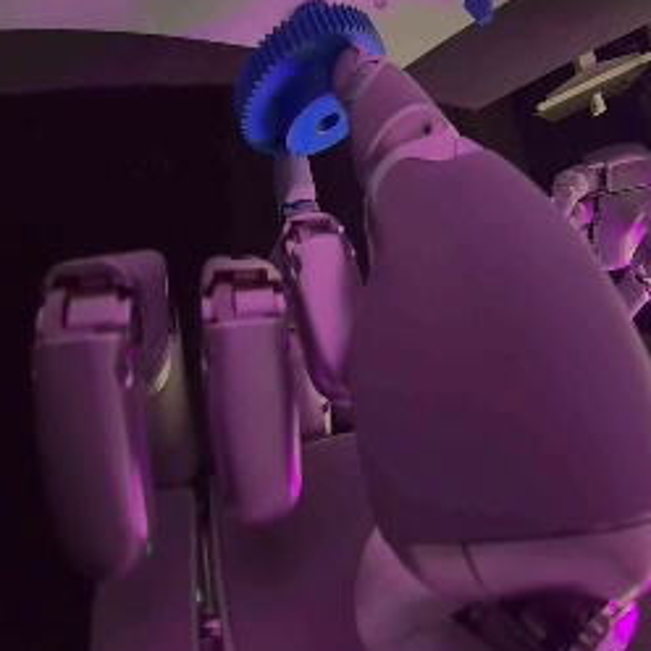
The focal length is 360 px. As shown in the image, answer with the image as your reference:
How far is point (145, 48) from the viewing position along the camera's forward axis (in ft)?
0.51

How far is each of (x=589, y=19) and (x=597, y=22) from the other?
0.04 m

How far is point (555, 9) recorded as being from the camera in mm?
243

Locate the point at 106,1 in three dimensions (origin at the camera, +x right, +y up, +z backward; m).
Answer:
(-0.099, 0.100, -0.108)

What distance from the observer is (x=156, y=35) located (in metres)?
0.15

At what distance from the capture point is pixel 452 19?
227mm

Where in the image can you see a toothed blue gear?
(305, 85)

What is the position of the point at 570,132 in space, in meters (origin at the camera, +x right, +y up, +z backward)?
(1.605, 0.961, -1.779)

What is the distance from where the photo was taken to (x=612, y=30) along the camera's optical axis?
1.093 ft

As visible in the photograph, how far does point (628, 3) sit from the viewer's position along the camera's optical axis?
0.819ft

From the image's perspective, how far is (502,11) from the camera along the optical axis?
0.23 m

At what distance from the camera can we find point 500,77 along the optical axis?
440 mm
